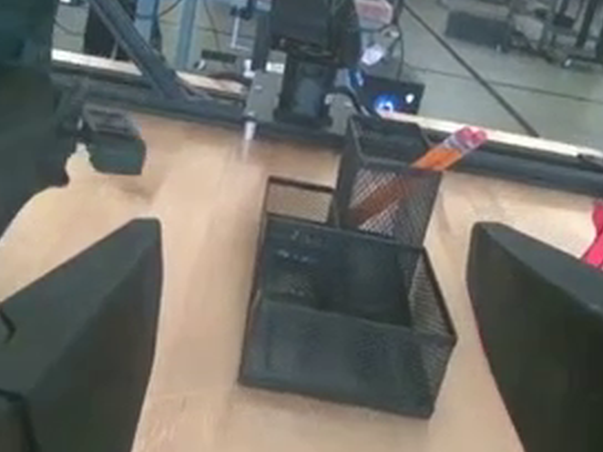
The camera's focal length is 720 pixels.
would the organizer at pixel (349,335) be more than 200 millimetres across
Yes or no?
no

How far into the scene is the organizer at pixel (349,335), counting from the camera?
approx. 382 millimetres

